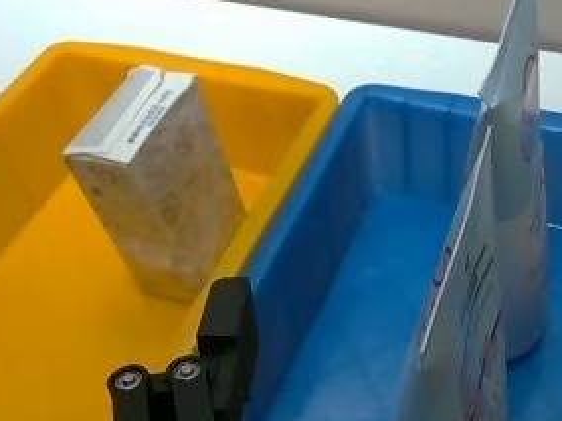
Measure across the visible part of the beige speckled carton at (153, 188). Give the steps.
Physical size ≈ 6.8 cm
Endpoints: (99, 222), (221, 148)
Size in the image = √((221 - 99)² + (222 - 148)²) = 143 px
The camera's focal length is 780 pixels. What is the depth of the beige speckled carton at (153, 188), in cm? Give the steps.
Distance from the camera = focal length · physical size / size in the image = 780 · 6.8 / 143 = 37.1 cm
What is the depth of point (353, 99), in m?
0.401
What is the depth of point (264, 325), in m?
0.332
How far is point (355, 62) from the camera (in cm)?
54.5
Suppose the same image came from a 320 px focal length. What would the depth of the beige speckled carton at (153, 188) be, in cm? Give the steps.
Distance from the camera = focal length · physical size / size in the image = 320 · 6.8 / 143 = 15.2 cm
